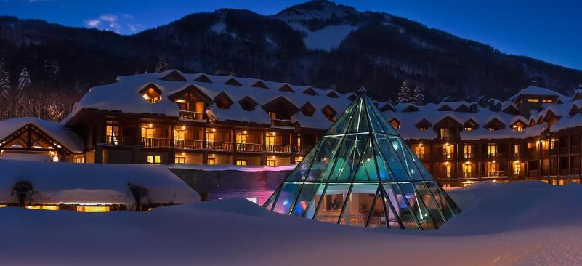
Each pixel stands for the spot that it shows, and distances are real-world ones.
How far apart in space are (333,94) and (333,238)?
41626 millimetres

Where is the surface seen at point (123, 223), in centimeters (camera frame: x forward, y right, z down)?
(1166, -393, 213)

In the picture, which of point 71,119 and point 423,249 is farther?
point 71,119

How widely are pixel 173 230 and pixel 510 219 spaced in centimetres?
1103

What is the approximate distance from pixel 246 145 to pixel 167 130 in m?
6.69

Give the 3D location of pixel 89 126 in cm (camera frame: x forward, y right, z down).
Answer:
(3777, -1528, -47)

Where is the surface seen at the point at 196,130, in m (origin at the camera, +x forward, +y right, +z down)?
(40.48, -7.73, -0.21)

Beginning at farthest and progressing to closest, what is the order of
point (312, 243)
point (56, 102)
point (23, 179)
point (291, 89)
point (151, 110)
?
point (56, 102) > point (291, 89) > point (151, 110) > point (23, 179) > point (312, 243)

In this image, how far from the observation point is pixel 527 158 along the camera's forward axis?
51524mm

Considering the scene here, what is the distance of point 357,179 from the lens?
19828 mm

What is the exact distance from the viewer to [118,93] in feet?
116

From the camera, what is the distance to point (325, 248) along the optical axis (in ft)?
34.8

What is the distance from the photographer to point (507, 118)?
5382 centimetres

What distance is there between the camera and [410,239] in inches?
451

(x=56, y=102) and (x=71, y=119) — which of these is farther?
(x=56, y=102)

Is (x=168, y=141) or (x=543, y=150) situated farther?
(x=543, y=150)

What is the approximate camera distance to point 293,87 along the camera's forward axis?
50.8 meters

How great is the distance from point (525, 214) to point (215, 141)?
28690 millimetres

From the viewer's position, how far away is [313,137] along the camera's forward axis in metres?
47.1

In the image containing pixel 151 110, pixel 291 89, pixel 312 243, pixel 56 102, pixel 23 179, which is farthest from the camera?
pixel 56 102

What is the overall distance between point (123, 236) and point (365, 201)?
1873 centimetres

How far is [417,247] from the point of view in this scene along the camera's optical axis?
10670 mm

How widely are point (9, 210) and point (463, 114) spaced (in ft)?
162
